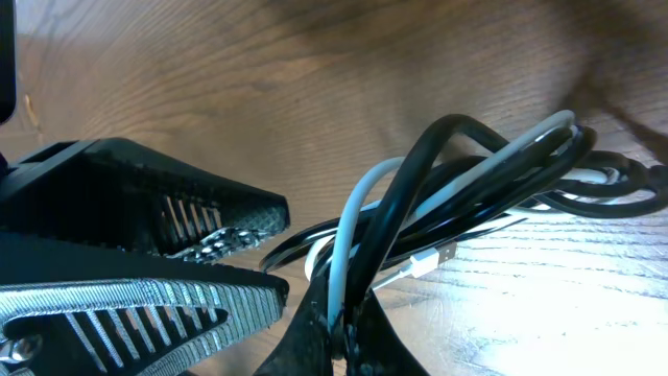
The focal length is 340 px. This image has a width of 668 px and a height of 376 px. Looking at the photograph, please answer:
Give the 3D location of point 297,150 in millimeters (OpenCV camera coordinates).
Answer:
(-28, -30, 285)

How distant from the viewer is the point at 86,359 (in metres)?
0.089

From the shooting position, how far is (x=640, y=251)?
0.162 metres

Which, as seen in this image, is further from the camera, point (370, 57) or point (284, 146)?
point (284, 146)

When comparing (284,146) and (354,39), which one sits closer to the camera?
(354,39)

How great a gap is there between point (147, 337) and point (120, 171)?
65mm

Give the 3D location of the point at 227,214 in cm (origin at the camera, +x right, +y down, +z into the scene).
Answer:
(-4.2, 1.1, 13.6)

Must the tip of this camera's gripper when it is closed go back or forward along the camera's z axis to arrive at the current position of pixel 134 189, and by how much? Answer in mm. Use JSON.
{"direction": "forward", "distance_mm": 35}

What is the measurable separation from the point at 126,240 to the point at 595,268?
0.740 feet

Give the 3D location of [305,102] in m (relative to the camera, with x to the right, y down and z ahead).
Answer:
(-0.020, -0.066, 0.267)

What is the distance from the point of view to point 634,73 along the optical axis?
14.7cm

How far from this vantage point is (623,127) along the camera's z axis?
0.504ft

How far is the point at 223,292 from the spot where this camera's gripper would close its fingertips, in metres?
0.029

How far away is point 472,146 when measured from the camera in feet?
0.650

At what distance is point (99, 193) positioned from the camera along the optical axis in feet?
0.421

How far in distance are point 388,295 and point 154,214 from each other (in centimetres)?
19.1

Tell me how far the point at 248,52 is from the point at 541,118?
22.8 centimetres

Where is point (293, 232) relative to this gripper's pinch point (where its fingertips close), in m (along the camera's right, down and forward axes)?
(-0.034, 0.008, 0.222)

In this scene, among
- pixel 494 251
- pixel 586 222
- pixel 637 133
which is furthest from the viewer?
pixel 494 251

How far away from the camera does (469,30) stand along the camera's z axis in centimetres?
18.2

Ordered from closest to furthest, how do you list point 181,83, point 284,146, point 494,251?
point 494,251
point 284,146
point 181,83

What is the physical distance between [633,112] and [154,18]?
0.417m

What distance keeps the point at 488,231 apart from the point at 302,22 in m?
0.193

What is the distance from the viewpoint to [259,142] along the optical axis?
0.312 meters

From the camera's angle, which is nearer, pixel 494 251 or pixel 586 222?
pixel 586 222

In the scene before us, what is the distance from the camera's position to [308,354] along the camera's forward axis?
0.057 m

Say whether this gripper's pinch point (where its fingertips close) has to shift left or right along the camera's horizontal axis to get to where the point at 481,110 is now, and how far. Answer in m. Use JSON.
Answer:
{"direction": "right", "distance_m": 0.085}
